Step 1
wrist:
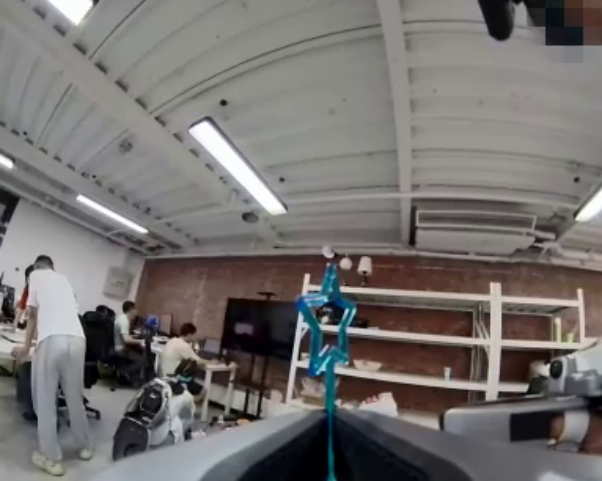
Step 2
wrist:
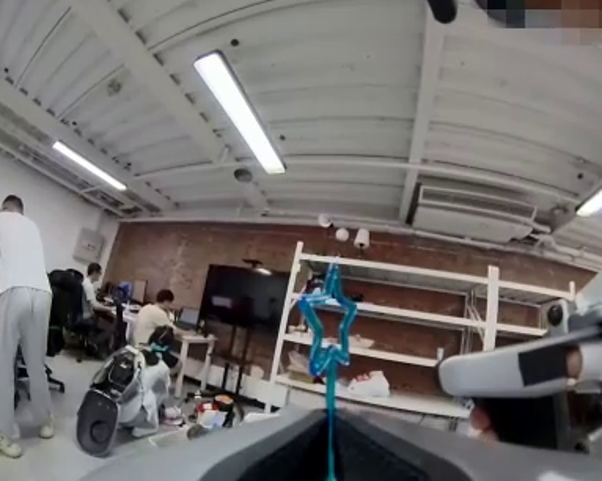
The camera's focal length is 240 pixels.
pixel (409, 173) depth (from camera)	220 centimetres
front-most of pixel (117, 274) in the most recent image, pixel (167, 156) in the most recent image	pixel (167, 156) in the most recent image
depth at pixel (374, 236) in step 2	304 centimetres
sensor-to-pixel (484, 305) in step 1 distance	217 centimetres
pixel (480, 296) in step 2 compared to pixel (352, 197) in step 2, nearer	pixel (480, 296) in step 2
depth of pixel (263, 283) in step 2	269 centimetres
